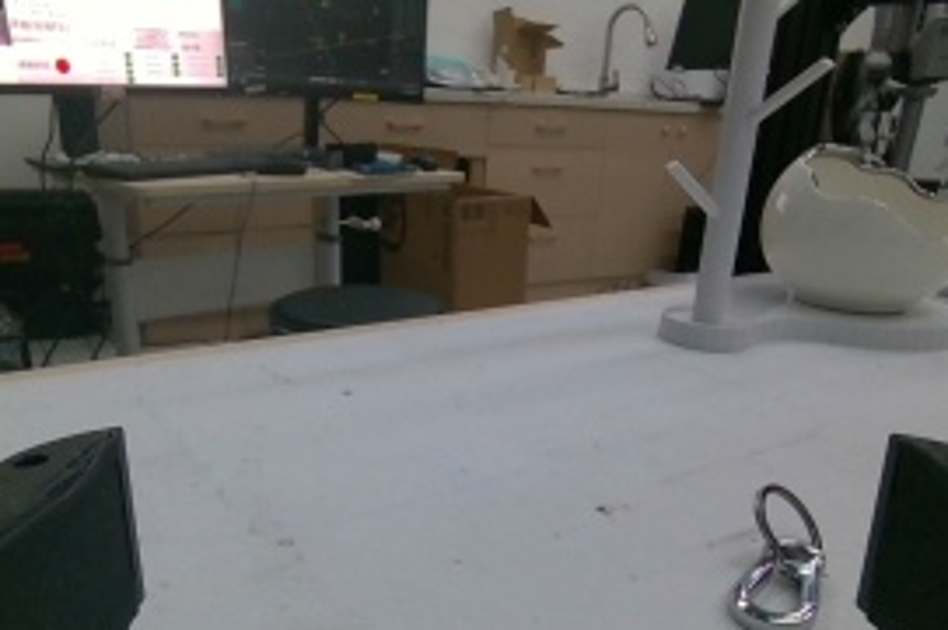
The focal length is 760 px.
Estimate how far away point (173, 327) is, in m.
1.903
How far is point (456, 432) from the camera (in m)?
0.344
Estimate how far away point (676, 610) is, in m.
0.226
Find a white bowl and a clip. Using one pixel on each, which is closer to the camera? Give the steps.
White bowl: pixel (869, 239), depth ≈ 48.8 cm
Clip: pixel (792, 561), depth ≈ 24.4 cm
Compare the depths: 24.4 < 48.8
Answer: clip
